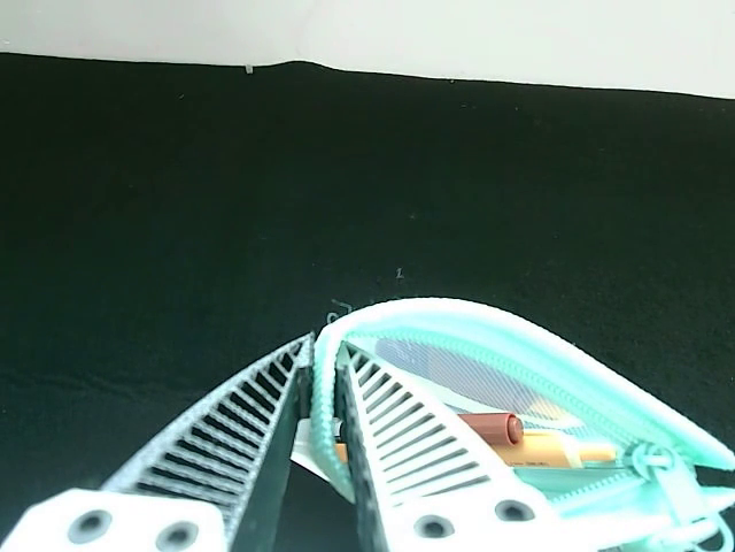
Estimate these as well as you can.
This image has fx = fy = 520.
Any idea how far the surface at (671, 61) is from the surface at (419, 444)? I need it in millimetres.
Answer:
393mm
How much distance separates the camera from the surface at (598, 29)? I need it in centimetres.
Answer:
38.2cm
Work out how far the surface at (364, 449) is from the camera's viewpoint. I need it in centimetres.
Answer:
9.5cm
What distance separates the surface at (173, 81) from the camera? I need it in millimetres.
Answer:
364mm
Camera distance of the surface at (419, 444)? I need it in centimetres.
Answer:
9.3cm
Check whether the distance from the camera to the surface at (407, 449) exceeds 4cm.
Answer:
yes
